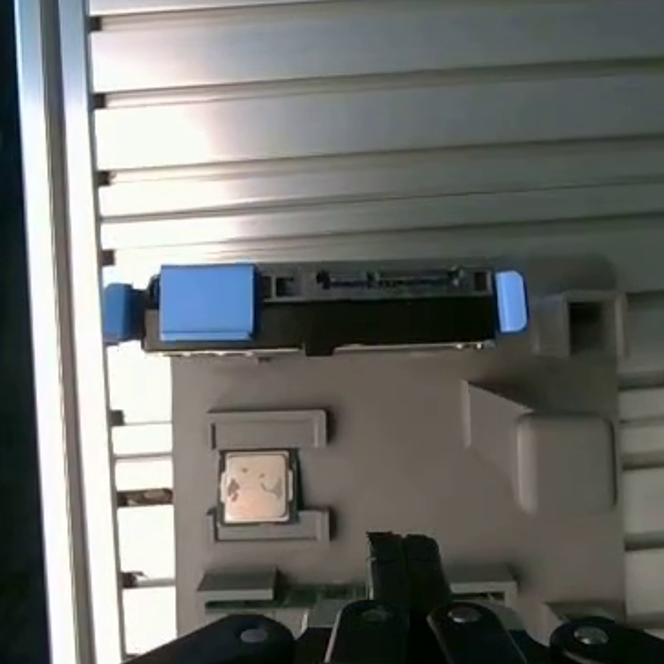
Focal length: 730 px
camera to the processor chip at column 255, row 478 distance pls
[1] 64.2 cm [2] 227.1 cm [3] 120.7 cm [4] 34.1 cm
[4]
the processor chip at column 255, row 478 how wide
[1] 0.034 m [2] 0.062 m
[1]
